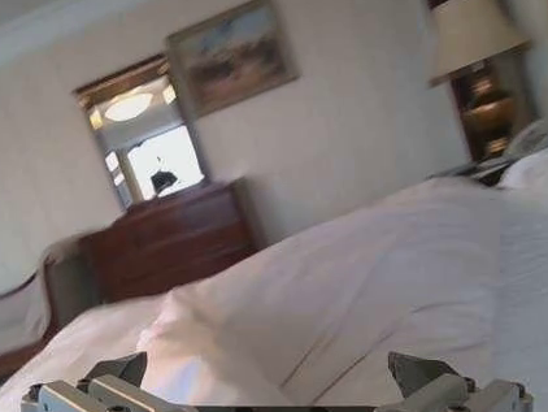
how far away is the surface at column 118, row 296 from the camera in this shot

3.46 m.

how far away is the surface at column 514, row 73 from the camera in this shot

2.51 m.

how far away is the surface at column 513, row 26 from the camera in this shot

2.29 m.

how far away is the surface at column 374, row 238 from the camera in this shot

0.72 m.

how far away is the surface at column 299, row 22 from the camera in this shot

3.65 m.

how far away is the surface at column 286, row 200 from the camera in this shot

3.80 m.

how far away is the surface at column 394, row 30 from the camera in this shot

3.63 m.

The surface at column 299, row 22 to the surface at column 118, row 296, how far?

2.29 m.

